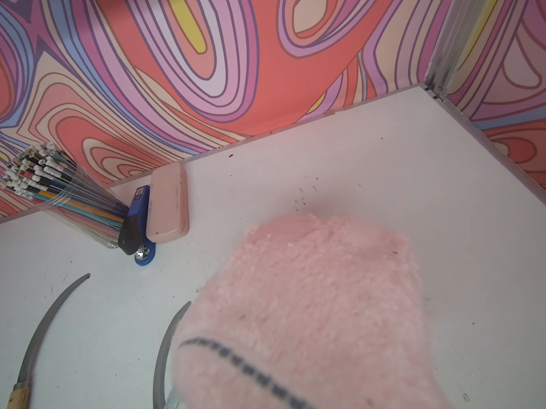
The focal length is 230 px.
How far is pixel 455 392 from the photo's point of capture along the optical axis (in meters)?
0.258

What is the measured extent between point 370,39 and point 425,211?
30.9 centimetres

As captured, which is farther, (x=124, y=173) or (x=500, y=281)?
(x=124, y=173)

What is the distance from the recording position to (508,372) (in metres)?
0.261

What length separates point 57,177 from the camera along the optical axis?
301 mm

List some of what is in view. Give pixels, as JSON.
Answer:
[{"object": "fuzzy pink rag", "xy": [312, 301]}, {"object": "wooden handle", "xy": [19, 399]}]

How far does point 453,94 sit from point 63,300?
0.851 meters

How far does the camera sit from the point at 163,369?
1.012 feet

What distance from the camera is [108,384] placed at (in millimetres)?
310

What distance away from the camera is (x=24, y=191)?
28.3 cm

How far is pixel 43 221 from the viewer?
50.8 cm

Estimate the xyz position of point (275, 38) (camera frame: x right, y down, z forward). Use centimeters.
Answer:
(0.3, -27.4, 40.5)

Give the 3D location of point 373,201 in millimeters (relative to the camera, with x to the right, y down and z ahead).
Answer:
(161, -4, 387)

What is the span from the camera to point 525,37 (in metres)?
0.357

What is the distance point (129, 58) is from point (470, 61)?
0.612m

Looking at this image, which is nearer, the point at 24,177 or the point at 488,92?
the point at 24,177

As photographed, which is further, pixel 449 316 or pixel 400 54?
pixel 400 54

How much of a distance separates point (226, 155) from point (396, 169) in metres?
0.332
